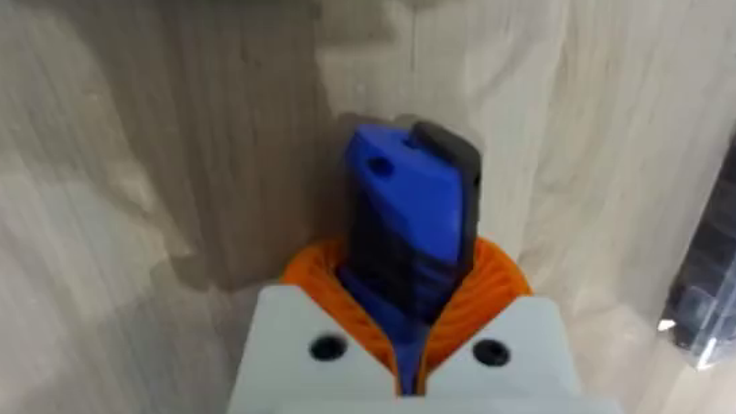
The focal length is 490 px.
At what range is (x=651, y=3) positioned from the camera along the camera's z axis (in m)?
0.182

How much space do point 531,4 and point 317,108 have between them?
81 mm

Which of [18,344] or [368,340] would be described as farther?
[18,344]

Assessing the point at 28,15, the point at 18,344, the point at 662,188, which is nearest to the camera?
the point at 28,15

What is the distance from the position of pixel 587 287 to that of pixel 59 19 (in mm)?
263

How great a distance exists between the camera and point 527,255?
237 mm

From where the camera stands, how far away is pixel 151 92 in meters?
0.139

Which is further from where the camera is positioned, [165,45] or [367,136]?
[367,136]

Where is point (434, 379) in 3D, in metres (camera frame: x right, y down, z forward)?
(0.016, 0.042, 0.119)

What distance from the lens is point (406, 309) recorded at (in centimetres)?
16.3

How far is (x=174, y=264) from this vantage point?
0.171 m

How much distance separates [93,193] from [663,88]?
0.222 metres

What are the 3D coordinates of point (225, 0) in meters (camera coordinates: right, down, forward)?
(-0.038, -0.055, 0.133)

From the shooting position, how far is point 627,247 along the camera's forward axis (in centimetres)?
26.4

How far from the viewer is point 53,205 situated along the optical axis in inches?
5.77

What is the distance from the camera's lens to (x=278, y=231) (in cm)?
17.8

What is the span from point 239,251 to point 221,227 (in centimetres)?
1.2

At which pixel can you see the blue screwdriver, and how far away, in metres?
(407, 216), 0.155 metres
